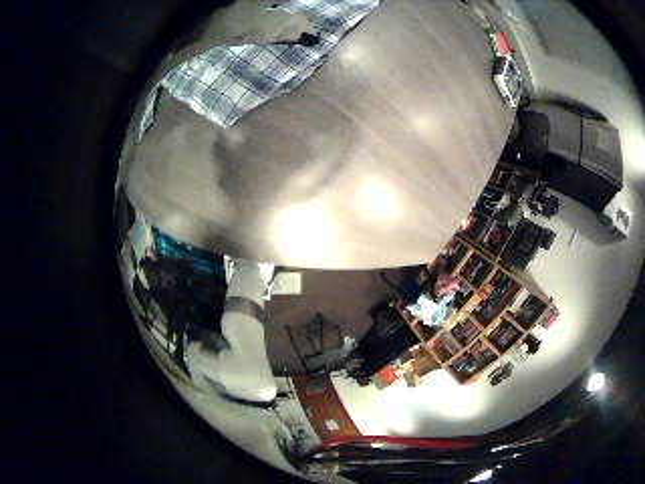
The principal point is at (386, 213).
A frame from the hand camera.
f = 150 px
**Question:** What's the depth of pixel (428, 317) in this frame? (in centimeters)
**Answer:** around 114.1 cm

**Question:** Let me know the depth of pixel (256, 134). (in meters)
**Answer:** around 0.160 m

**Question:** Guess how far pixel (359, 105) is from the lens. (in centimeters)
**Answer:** around 21.7 cm

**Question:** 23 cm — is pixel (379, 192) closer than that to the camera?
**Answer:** no

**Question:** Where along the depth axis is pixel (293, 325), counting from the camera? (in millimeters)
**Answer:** around 1346 mm

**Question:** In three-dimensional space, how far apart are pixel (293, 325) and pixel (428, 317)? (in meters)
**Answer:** around 1.554 m

